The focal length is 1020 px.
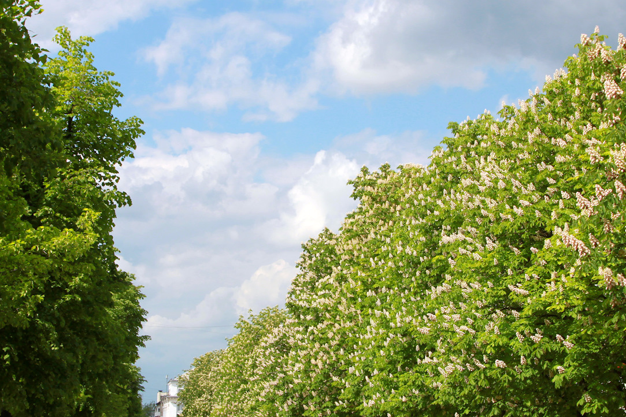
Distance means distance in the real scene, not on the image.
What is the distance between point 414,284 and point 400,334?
6.70ft

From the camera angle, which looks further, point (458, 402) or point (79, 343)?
point (458, 402)

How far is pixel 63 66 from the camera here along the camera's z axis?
2743 centimetres

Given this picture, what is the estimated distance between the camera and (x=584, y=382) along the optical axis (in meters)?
23.8

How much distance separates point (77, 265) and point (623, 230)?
458 inches

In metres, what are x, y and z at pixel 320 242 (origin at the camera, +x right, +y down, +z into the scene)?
(0.39, 1.74, 52.80)

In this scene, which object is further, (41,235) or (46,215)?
(46,215)

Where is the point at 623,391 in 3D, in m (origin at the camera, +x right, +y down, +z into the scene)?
(6.99, 4.11, 23.12)

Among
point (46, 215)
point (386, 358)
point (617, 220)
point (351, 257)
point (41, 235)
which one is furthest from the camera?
point (351, 257)

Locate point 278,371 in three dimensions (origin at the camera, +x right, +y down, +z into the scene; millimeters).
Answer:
(-1768, 8286, 52461)

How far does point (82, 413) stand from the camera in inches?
1781

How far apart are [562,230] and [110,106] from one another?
43.8ft

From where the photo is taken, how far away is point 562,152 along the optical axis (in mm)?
24254

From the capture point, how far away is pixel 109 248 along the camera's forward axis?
90.3 ft

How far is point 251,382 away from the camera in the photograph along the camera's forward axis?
61428 millimetres

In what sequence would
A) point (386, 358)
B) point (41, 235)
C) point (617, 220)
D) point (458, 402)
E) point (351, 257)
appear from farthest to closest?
1. point (351, 257)
2. point (386, 358)
3. point (458, 402)
4. point (41, 235)
5. point (617, 220)

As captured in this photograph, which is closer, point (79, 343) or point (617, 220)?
point (617, 220)

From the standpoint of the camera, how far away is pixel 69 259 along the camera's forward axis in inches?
784

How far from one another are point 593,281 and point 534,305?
156 inches

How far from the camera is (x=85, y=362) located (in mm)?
27314

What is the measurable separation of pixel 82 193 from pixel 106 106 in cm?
379

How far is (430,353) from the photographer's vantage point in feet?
102

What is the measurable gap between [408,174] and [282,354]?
1455 centimetres
